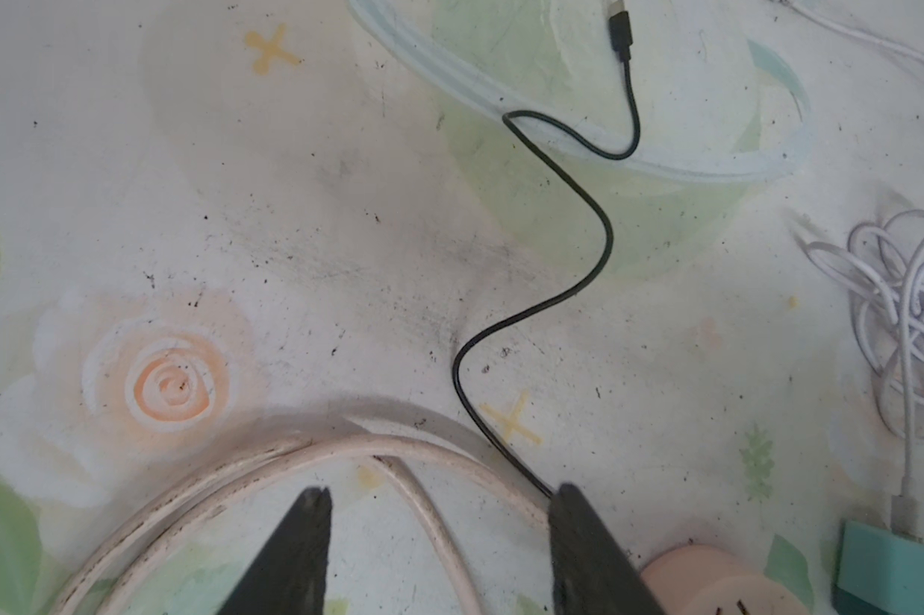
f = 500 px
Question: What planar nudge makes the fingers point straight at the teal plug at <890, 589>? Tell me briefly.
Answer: 21.5cm right and 16.4cm down to line up with the teal plug at <890, 589>.

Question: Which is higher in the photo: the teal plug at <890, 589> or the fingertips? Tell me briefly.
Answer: The fingertips are higher in the photo.

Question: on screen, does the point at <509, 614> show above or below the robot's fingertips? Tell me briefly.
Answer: In the photo, the point at <509, 614> is below the robot's fingertips.

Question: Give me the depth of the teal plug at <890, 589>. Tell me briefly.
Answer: Its depth is about 24.2cm.

